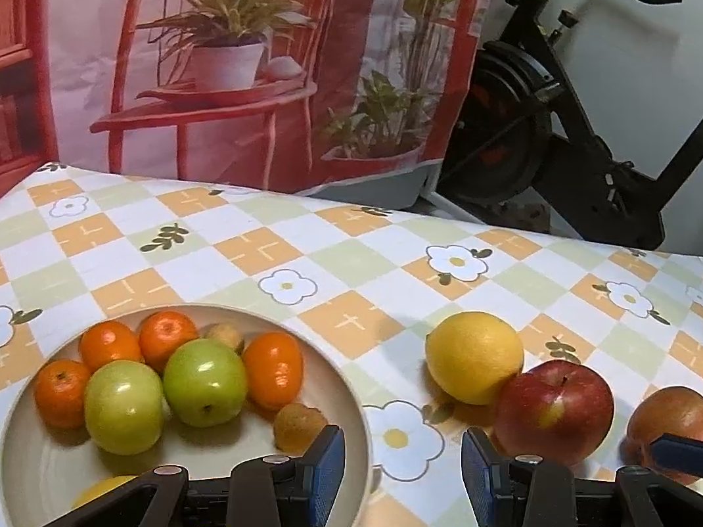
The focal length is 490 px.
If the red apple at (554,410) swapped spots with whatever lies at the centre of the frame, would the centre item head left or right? right
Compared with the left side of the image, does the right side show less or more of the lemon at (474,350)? more
